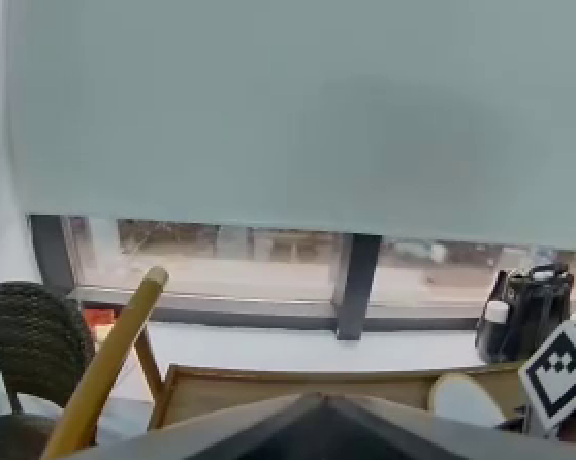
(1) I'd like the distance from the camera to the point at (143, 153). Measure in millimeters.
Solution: About 651 millimeters.
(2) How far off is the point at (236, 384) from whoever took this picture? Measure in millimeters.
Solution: About 397 millimeters.
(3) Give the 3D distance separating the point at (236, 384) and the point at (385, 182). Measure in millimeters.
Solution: About 511 millimeters.
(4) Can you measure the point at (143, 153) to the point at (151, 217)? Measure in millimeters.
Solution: About 147 millimeters.
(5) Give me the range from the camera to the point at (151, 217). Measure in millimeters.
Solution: About 704 millimeters.
